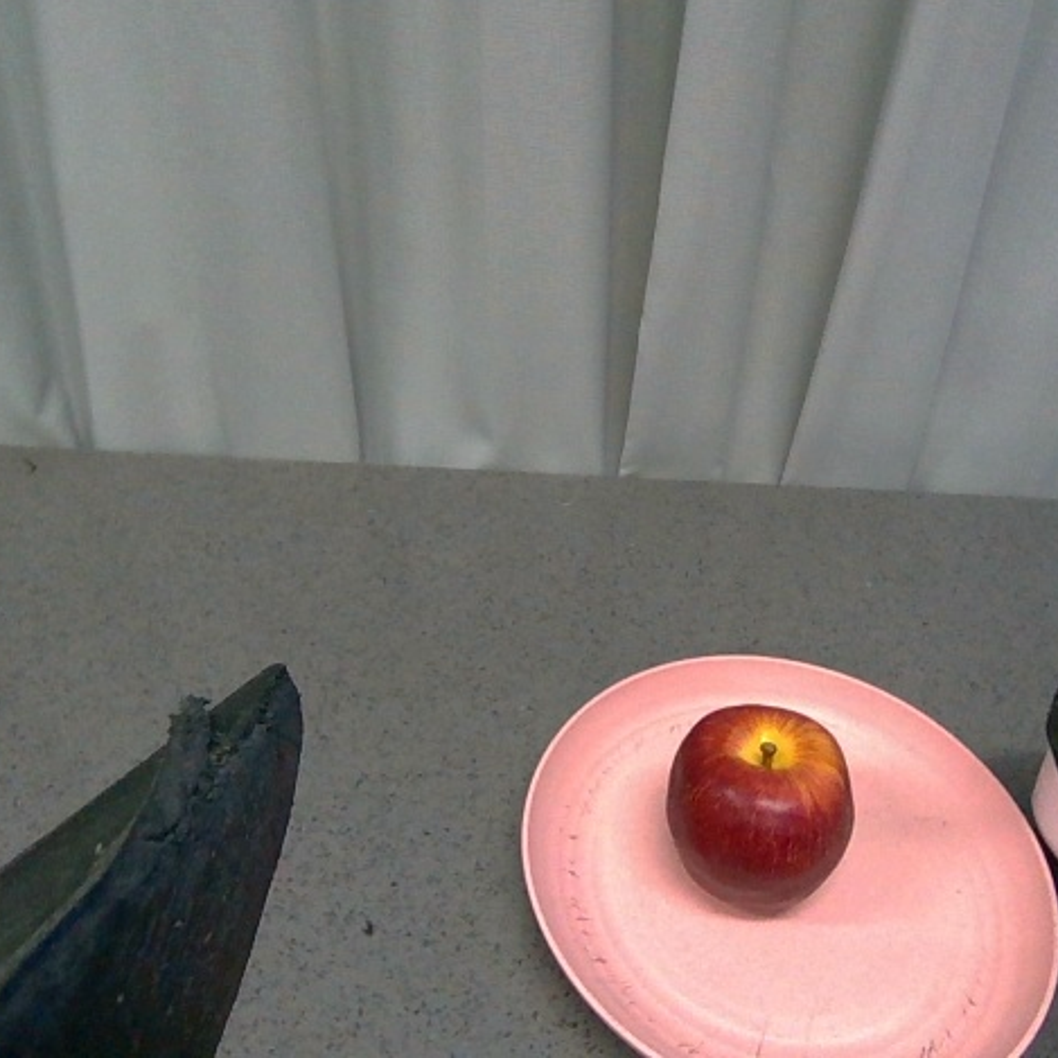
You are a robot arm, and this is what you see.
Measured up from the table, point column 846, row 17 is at three hundred twenty-one millimetres.
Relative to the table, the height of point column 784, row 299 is one hundred forty-seven millimetres.
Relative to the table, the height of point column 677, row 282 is one hundred sixty-one millimetres.
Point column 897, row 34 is three hundred fourteen millimetres above the table.
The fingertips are two hundred eighty-one millimetres off the table.
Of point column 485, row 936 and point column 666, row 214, point column 485, row 936 is lower.
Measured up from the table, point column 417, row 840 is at zero millimetres.
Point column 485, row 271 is one hundred fifty-six millimetres above the table.
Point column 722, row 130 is two hundred fifty-seven millimetres above the table.
